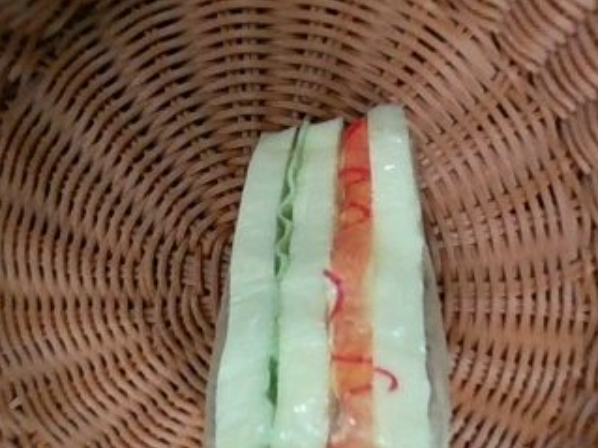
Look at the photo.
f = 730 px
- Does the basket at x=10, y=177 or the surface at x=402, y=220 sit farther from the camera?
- the basket at x=10, y=177
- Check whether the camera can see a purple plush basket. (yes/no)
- no
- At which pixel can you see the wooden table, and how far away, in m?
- can't see any wooden table
